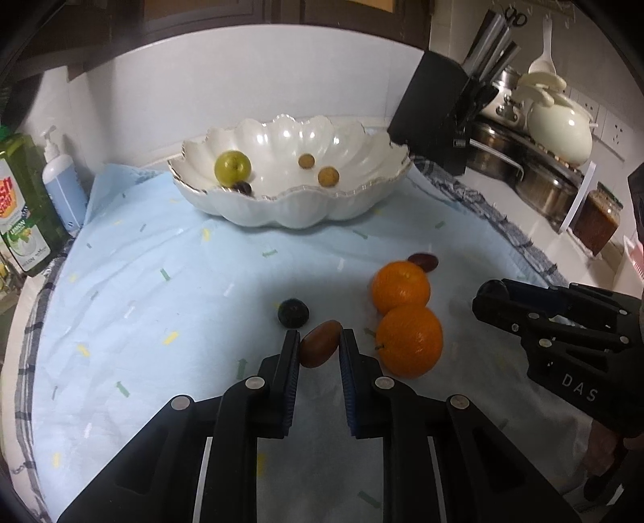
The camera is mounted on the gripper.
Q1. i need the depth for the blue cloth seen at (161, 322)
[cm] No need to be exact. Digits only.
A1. 16

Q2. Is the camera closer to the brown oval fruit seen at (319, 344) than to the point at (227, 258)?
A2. yes

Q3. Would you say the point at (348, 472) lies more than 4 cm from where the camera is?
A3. yes

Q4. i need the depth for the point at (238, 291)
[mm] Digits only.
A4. 190

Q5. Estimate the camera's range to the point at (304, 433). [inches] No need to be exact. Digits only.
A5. 5

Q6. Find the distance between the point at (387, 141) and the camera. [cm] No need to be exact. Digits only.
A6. 29

